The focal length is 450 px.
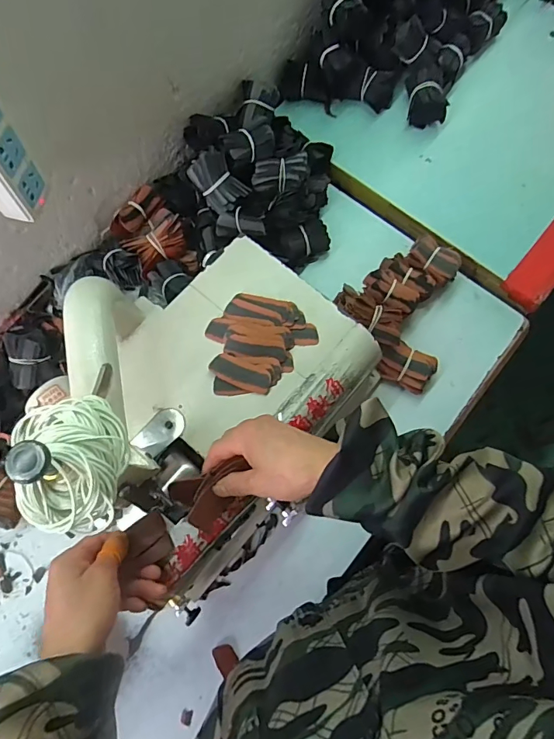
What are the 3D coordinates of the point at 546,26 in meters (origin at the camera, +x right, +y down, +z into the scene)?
(0.459, -0.583, 0.759)

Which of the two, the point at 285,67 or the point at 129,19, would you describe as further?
the point at 285,67

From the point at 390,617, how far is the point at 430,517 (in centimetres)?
9.9

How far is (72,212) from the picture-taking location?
22.17 inches

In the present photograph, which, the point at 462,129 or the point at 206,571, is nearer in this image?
the point at 206,571

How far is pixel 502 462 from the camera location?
34.9cm

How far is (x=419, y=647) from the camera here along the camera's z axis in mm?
340

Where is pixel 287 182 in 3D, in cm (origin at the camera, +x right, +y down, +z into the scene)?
(1.5, -26.1, 62.5)

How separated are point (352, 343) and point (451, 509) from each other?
8.13 inches

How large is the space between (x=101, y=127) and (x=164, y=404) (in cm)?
33.1

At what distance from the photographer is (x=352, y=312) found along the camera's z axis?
1.882ft

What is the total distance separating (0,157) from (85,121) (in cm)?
14.0

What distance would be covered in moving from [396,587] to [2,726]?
326 mm

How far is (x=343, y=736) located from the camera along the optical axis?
0.289 m

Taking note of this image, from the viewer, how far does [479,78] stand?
73.4 centimetres

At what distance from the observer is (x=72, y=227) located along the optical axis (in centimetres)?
57.9

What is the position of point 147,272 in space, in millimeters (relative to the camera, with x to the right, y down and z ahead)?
(-175, -130, 602)

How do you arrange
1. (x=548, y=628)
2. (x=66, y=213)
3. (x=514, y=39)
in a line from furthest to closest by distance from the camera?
(x=514, y=39) → (x=66, y=213) → (x=548, y=628)

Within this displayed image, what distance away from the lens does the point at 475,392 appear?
617mm

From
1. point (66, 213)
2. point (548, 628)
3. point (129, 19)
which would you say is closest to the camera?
point (548, 628)

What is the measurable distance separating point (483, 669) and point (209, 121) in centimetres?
67.0

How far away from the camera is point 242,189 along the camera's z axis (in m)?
0.614
